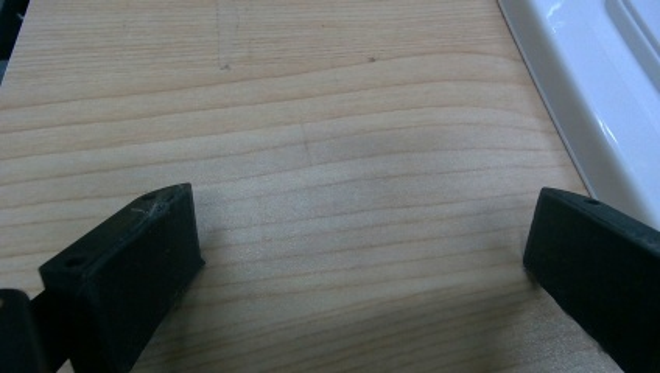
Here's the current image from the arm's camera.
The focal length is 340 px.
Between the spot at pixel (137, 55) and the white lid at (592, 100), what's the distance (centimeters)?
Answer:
16
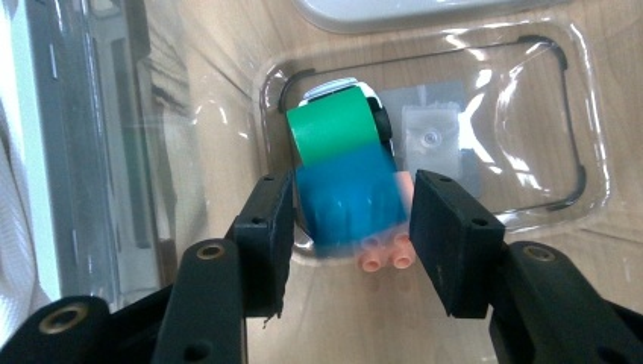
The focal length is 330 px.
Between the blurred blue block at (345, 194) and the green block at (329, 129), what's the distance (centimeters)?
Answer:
3
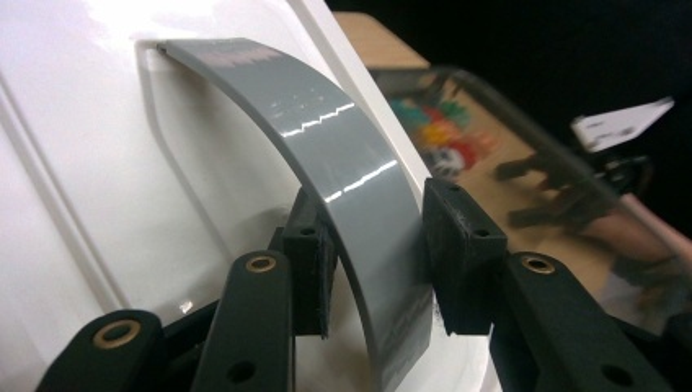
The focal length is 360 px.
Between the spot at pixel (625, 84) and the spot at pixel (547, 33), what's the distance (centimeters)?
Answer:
30
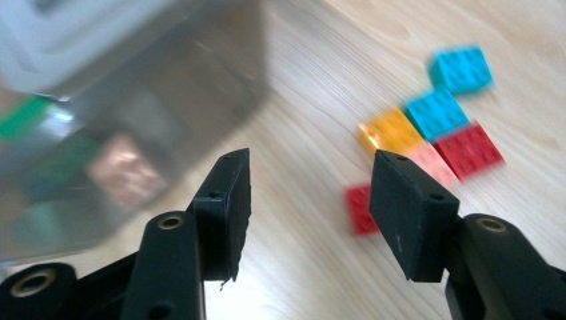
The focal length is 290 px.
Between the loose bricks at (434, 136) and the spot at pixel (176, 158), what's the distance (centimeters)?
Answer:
19
